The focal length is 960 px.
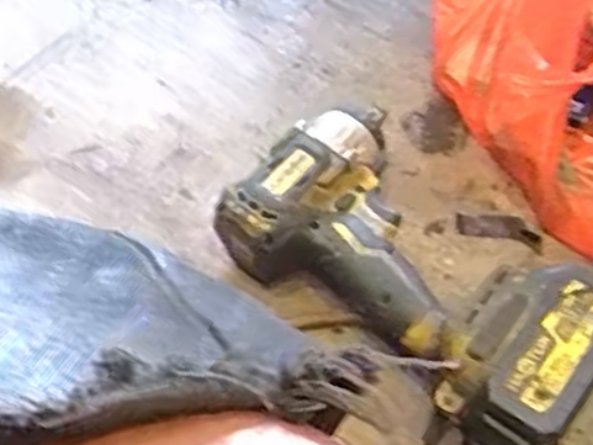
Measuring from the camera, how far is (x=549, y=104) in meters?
0.622

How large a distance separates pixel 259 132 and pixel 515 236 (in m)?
0.206

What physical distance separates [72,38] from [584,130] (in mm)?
410

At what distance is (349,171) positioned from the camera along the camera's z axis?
63.9 centimetres

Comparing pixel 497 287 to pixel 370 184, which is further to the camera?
pixel 370 184

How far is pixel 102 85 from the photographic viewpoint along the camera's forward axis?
749 mm

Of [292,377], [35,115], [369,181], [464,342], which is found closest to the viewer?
[292,377]

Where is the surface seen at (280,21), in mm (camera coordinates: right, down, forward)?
(-14, -167, 789)

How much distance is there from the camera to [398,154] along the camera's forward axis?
28.10 inches

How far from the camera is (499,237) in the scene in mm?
676

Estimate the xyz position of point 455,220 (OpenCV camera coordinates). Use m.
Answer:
(0.115, -0.002, 0.686)

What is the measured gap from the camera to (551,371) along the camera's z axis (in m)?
0.538

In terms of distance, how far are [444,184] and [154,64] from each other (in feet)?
0.811

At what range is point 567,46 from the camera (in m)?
0.739

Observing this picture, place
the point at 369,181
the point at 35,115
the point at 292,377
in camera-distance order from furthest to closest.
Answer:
the point at 35,115
the point at 369,181
the point at 292,377

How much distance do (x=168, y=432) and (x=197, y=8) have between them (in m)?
0.634

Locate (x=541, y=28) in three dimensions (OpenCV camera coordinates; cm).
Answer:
(19.4, -15.3, 73.6)

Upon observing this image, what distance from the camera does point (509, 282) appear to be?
57.5cm

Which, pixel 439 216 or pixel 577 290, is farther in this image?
pixel 439 216

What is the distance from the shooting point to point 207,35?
30.57 inches

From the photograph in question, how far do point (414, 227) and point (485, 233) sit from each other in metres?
0.051

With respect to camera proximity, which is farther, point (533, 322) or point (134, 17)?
point (134, 17)

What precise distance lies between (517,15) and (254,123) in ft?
0.723
